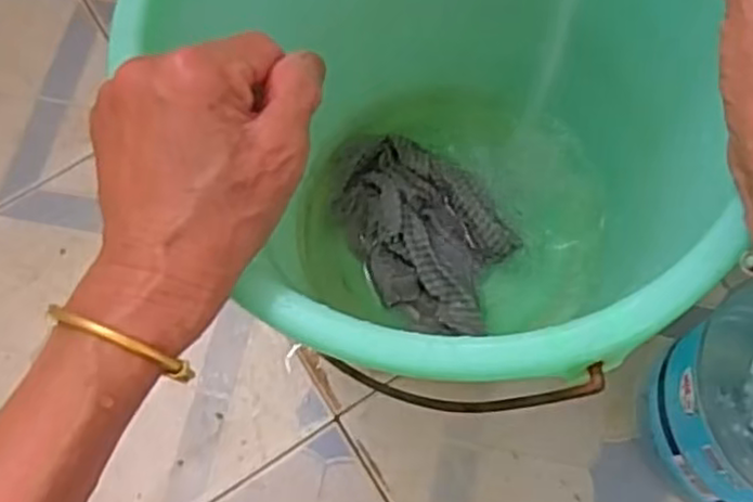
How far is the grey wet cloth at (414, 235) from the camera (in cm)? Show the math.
Edges: (426, 147), (426, 333)
True size: about 13.7 cm
Size in the image = 333 - 147 = 186 px
Focal length: about 760 px
Depth = focal length * true size / size in the image = 760 * 13.7 / 186 = 56.0 cm
